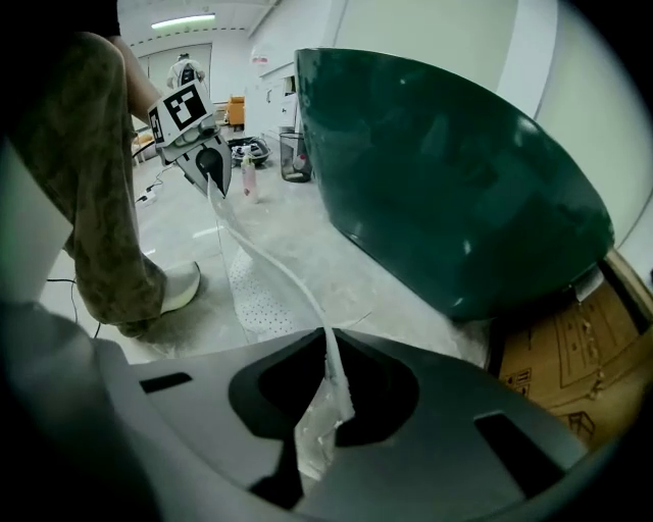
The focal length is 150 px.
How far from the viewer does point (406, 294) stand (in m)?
0.491

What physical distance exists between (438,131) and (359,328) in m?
0.488

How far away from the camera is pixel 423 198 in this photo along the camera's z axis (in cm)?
31.3

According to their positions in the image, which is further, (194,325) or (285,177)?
(285,177)

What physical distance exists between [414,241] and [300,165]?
0.829 metres

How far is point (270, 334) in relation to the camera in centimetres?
33.7

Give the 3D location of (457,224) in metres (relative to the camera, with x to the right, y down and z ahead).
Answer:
(0.287, -0.064, 0.283)

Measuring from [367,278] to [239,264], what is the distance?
0.423 m

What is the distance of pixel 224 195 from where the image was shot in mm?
241

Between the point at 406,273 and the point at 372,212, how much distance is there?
0.750 ft

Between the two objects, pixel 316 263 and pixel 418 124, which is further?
pixel 316 263

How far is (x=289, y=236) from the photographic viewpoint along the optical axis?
57.8 centimetres

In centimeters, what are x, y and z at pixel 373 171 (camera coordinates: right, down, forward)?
(12.0, -21.7, 37.3)

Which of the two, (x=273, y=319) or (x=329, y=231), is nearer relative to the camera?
(x=273, y=319)

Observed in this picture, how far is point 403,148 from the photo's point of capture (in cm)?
28.4

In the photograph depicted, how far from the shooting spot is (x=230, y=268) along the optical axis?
43.6 cm

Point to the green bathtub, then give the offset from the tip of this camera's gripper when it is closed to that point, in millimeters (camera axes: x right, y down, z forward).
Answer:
(438, 172), offset (233, -221, 153)

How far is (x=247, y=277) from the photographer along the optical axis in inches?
16.87
